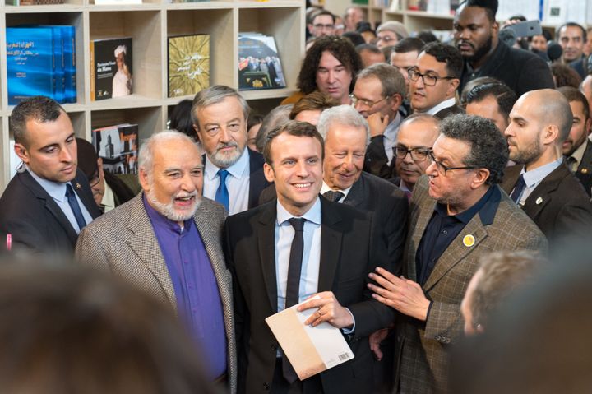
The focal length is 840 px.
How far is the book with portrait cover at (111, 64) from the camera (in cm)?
470.7
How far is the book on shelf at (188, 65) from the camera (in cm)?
498.4
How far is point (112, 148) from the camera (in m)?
4.797
